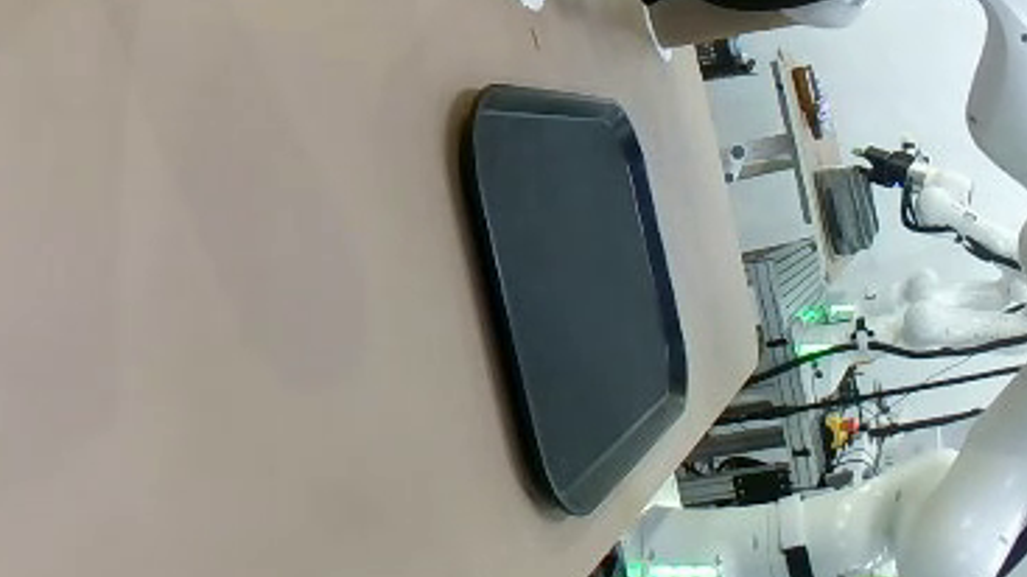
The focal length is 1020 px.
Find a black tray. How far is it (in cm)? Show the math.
Location: (549, 158)
Edge pixels: (535, 91), (622, 477)
Span in the image = √((622 - 535)² + (477 - 91)²) = 396 px
Physical span ≈ 26.7 cm
Depth = focal length × physical span / span in the image = 1020 × 26.7 / 396 = 68.8 cm
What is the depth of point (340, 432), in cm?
40.7
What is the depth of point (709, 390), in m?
1.009
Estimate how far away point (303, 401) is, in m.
0.387
